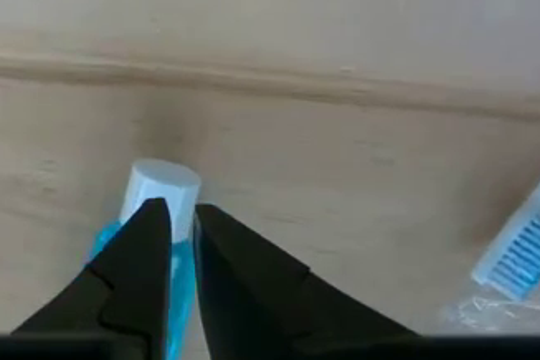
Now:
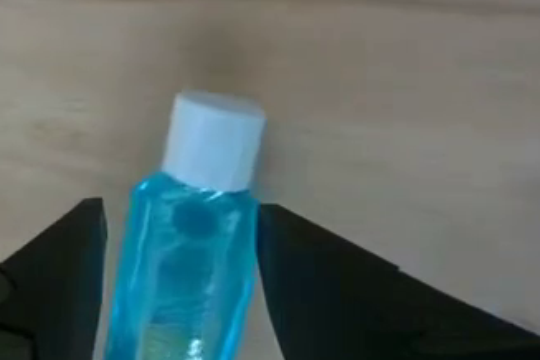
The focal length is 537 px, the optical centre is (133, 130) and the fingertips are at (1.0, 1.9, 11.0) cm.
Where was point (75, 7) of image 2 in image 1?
[51, 89]
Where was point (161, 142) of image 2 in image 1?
[118, 199]
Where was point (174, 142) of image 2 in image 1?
[129, 199]
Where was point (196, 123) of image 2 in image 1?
[147, 184]
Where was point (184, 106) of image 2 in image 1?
[138, 170]
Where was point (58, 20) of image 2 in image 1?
[37, 99]
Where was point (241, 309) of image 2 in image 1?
[181, 324]
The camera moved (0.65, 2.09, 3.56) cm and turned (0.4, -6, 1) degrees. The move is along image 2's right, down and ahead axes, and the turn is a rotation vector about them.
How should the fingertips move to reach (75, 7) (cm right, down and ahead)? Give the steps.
In image 1: (51, 89)
Lens distortion: small
Without the rotation = (51, 89) rotated by (-0.4, 6, -1) degrees = (107, 94)
Parallax in y = 94 - 7 = 87 px
Pixels from centre = 94 - 130 = -36 px
Depth = (focal length * move down - pixels from centre * move ahead) / parallax = (537 * 2.09 - (-36) * 3.56) / 87 = (1122.33 - (-128.16)) / 87 = 1250.49 / 87 = 14.4 cm
Right of the camera = (x - centre x) * depth / focal length = (75 - 133) * 14.4 / 537 = -1.6 cm
Down from the camera = (y - centre y) * depth / focal length = (7 - 130) * 14.4 / 537 = -3.3 cm
From the fingertips = (right, down, depth) - fingertips = (-1.6, -3.3, 14.4) - (1.0, 1.9, 11.0) = (-2.6, -5.2, 3.4) cm
Between the fingers? no
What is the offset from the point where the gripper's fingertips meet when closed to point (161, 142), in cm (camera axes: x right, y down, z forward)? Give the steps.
In image 1: (118, 199)
Lens distortion: small
Without the rotation = (118, 199) rotated by (-0.4, 6, -1) degrees = (176, 203)
Parallax in y = 203 - 142 = 61 px
Pixels from centre = 203 - 130 = 73 px
Depth = (focal length * move down - pixels from centre * move ahead) / parallax = (537 * 2.09 - 73 * 3.56) / 61 = (1122.33 - 259.88) / 61 = 862.45 / 61 = 14.1 cm
Right of the camera = (x - centre x) * depth / focal length = (161 - 133) * 14.1 / 537 = 0.7 cm
Down from the camera = (y - centre y) * depth / focal length = (142 - 130) * 14.1 / 537 = 0.3 cm
From the fingertips = (right, down, depth) - fingertips = (0.7, 0.3, 14.1) - (1.0, 1.9, 11.0) = (-0.3, -1.6, 3.1) cm
Between the fingers? no
